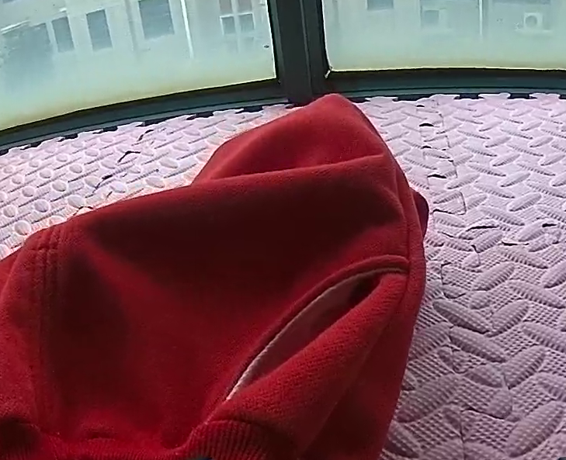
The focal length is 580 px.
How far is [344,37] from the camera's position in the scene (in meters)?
0.633

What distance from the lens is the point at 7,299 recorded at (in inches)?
8.45

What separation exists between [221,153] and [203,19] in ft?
1.283

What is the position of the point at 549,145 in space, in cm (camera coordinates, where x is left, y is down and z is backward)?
(-21.9, -7.7, -44.7)

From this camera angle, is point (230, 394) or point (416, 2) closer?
point (230, 394)

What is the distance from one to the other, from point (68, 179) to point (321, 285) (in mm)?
403

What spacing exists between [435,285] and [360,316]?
12.0 centimetres

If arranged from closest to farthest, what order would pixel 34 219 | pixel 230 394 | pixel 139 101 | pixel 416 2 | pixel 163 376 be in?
pixel 230 394 → pixel 163 376 → pixel 34 219 → pixel 416 2 → pixel 139 101

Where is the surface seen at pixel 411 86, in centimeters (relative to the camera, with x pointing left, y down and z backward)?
(-13.7, -16.2, -62.0)

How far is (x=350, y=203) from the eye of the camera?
236 mm

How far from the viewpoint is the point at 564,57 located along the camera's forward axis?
1.955 feet

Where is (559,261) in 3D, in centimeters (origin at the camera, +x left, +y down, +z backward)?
(-15.7, 1.5, -30.4)

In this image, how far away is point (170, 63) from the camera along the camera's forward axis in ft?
2.249

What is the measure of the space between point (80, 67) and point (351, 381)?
2.133 ft

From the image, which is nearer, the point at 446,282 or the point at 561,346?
the point at 561,346

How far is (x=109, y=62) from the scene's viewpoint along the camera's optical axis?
696mm

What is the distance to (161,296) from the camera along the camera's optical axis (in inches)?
9.06

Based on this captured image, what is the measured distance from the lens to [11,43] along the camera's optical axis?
2.281 ft

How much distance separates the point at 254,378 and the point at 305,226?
0.066 meters

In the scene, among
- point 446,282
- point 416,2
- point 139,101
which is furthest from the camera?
point 139,101

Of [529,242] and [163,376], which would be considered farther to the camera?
[529,242]

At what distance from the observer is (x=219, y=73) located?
68.3 centimetres

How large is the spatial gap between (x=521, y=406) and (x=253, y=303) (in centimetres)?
12.0
